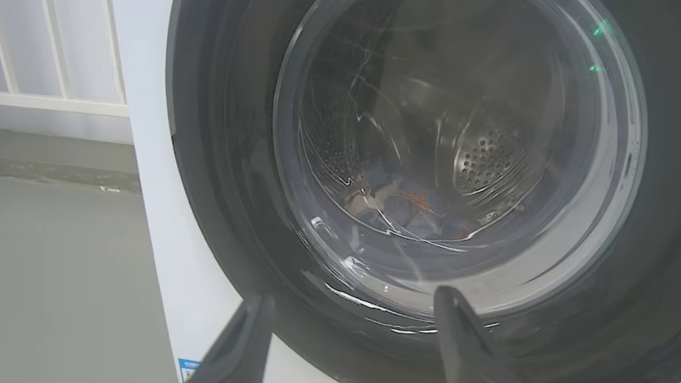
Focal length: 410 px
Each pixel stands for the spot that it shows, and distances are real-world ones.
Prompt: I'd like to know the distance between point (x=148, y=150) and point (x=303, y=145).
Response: 157 millimetres

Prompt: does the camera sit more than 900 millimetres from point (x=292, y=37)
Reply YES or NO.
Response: NO

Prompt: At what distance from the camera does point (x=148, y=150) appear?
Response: 438 millimetres

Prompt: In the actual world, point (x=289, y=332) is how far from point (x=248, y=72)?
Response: 259 millimetres

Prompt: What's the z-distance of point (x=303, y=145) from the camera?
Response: 435 millimetres

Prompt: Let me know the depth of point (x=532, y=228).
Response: 433 millimetres

